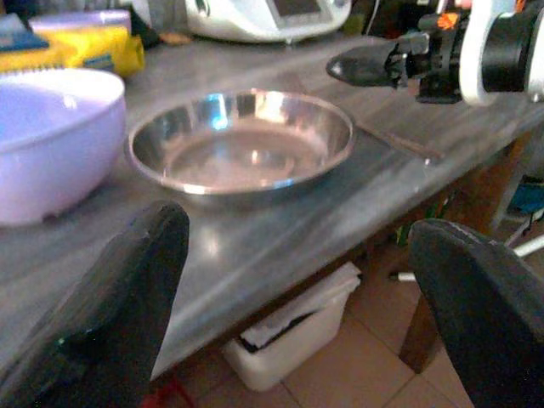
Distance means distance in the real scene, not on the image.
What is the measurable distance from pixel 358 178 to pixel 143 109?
248mm

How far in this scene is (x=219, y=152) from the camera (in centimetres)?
26.9

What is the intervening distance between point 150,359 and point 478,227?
2.006 ft

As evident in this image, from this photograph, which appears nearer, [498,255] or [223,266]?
[498,255]

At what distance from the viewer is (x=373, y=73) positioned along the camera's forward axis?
0.253 metres

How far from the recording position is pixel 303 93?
1.271ft

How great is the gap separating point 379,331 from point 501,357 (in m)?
0.972

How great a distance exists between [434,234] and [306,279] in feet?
0.370

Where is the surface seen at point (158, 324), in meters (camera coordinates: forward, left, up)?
(0.079, 0.027, -0.028)

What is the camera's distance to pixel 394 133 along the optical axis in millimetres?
295

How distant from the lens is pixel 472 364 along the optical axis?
0.073 meters

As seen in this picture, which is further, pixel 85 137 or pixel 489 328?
pixel 85 137

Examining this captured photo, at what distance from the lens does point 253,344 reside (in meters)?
0.677

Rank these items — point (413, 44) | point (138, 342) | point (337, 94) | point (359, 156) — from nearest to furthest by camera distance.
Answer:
point (138, 342), point (413, 44), point (359, 156), point (337, 94)

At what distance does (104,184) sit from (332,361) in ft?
2.686

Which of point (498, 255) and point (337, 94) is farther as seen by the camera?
point (337, 94)

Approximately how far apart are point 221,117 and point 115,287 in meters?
0.249

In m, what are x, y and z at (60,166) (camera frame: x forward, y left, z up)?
(0.179, 0.113, 0.020)

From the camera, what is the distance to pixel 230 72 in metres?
0.475

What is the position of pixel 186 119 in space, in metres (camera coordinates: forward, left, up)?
(0.281, 0.073, 0.070)

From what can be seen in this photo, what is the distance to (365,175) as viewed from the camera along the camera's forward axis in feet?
0.802

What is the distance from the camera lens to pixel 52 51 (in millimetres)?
373

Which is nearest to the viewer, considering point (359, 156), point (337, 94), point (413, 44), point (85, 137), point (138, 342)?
point (138, 342)
